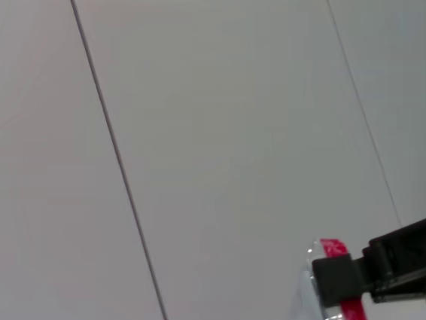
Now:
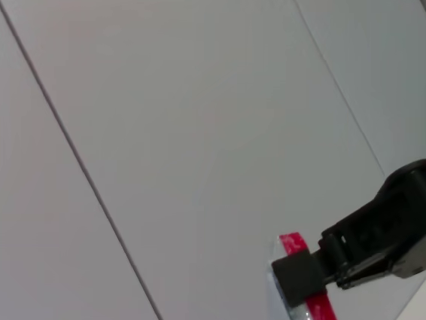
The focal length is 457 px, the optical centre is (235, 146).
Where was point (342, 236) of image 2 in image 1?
[389, 248]
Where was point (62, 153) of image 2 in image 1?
[100, 129]
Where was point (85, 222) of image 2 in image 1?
[110, 199]
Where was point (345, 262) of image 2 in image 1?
[390, 272]
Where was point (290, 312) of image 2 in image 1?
[323, 310]
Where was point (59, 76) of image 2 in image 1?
[111, 55]
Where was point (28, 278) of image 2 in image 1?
[47, 242]
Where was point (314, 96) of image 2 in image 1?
[344, 122]
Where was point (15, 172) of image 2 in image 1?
[54, 138]
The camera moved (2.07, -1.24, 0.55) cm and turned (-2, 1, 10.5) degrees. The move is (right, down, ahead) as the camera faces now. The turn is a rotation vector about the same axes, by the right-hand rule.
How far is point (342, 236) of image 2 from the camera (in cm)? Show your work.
In image 1: (389, 248)
Lens distortion: small
Corrected for the turn = (389, 248) rotated by (2, -1, -10.5) degrees = (394, 202)
Disparity in x = 394 - 342 = 52 px
Pixels from centre = 394 - 235 = 159 px
Depth = (focal length * move right - pixels from centre * move ahead) / disparity = (457 * 2.07 - 159 * 0.55) / 52 = (945.99 - 87.45) / 52 = 858.54 / 52 = 16.5 cm
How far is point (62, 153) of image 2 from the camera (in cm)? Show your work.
In image 1: (100, 129)
Lens distortion: small
Corrected for the turn = (100, 129) rotated by (2, -1, -10.5) degrees = (89, 139)
Disparity in x = 89 - 62 = 27 px
Pixels from centre = 89 - 235 = -146 px
Depth = (focal length * move right - pixels from centre * move ahead) / disparity = (457 * 2.07 - (-146) * 0.55) / 27 = (945.99 - (-80.3)) / 27 = 1026.29 / 27 = 38.0 cm
